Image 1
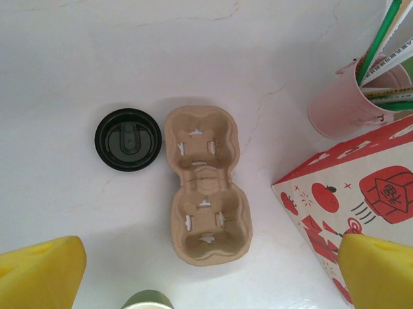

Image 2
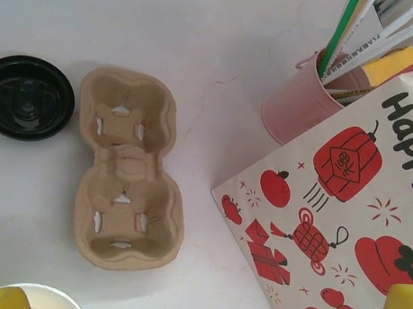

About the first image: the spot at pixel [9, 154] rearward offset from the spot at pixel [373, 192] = 11 cm
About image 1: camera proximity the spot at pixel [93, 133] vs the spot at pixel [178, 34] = The spot at pixel [93, 133]
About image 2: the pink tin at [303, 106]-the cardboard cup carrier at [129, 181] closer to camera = The cardboard cup carrier
